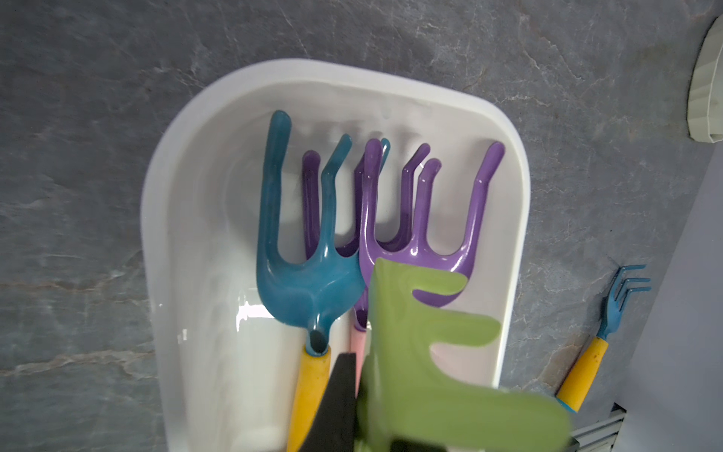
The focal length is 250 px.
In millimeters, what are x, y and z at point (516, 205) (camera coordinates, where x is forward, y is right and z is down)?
(136, 81, -9)

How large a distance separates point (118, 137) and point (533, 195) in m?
0.30

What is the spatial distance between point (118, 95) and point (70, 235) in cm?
6.1

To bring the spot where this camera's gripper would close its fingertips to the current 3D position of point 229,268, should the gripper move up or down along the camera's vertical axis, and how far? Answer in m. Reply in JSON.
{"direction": "up", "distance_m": 0.028}

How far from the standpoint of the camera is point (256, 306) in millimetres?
145

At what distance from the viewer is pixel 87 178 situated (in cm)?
10.9

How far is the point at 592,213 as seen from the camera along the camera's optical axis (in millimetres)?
297

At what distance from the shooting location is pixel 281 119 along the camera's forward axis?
0.11 meters

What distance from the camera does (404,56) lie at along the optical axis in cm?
15.9

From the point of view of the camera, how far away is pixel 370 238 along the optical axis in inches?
5.96

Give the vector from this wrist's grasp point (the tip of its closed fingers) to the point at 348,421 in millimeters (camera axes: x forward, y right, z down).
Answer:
(-31, -4, -3)

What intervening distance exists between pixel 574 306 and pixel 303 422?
353 mm

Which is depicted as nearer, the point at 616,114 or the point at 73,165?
the point at 73,165

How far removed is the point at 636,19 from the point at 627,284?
0.33 metres

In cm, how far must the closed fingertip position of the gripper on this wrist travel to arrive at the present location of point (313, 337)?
5.5

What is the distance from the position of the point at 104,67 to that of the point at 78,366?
128 millimetres

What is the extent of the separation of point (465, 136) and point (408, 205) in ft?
0.17

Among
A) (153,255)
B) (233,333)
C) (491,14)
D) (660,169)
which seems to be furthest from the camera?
(660,169)

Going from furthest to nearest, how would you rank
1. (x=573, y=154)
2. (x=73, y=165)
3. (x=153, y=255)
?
1. (x=573, y=154)
2. (x=73, y=165)
3. (x=153, y=255)

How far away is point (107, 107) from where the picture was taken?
4.22 inches

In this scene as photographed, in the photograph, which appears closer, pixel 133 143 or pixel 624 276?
pixel 133 143

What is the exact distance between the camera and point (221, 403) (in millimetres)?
146

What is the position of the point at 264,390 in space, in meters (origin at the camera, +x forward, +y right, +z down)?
(0.158, -0.062, 0.098)

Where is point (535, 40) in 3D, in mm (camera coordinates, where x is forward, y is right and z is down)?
(203, 137, -137)

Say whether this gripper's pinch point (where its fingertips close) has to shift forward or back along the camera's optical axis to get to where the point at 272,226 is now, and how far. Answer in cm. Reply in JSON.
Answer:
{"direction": "forward", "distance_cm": 2.8}

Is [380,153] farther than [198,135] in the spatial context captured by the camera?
Yes

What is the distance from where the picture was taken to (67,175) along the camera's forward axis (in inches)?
4.18
